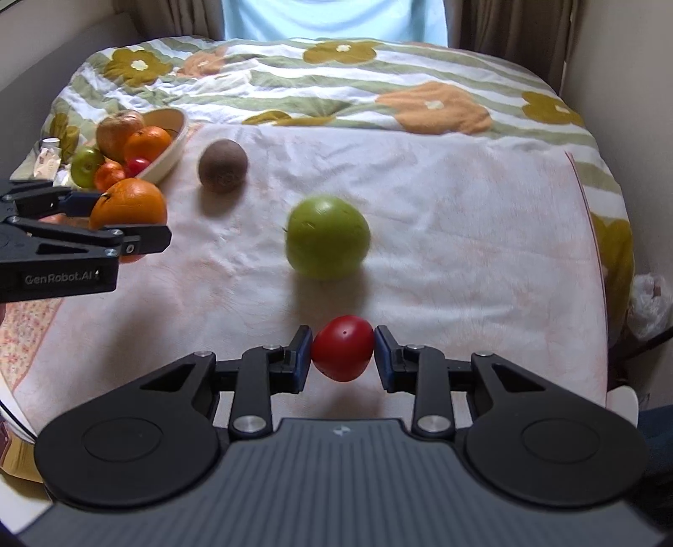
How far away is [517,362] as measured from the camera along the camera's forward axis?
167 millimetres

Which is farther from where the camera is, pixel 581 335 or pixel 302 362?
pixel 581 335

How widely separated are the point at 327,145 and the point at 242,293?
17.3cm

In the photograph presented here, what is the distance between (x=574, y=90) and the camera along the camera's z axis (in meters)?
0.825

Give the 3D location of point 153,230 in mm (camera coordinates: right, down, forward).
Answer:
(-111, -17, 163)

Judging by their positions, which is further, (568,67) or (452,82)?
(568,67)

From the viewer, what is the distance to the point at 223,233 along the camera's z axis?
24.4cm

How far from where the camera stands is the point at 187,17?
1093 mm

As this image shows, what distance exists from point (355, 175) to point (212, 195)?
133mm

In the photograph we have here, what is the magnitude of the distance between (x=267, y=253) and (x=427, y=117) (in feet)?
1.914

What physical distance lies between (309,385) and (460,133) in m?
0.649

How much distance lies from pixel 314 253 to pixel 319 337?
63 mm

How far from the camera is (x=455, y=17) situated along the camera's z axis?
0.964m

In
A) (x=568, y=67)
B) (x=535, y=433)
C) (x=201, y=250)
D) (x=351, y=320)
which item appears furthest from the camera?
(x=568, y=67)

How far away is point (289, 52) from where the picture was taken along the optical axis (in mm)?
929

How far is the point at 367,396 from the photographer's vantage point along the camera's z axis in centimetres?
16.7

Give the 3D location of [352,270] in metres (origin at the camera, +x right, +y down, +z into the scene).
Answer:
(0.008, 0.007, 0.199)

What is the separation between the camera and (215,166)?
0.255 metres

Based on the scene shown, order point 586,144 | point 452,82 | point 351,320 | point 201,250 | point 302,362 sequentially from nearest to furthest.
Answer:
point 302,362
point 351,320
point 201,250
point 586,144
point 452,82

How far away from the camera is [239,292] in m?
0.212

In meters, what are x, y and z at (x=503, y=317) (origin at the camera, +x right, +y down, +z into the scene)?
(0.109, 0.038, 0.186)

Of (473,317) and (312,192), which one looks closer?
(473,317)

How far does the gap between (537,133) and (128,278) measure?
0.811 m
